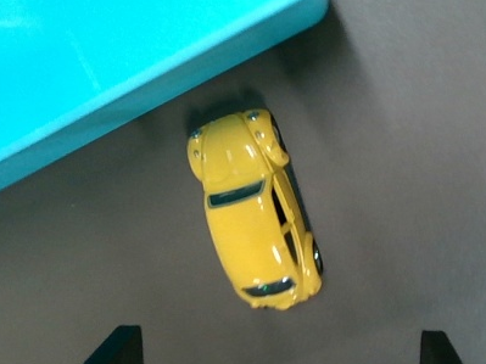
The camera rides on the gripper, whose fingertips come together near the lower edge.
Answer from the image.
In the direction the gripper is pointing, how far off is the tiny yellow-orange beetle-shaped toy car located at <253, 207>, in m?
About 0.068 meters along the axis.
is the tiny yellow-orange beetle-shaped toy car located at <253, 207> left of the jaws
yes
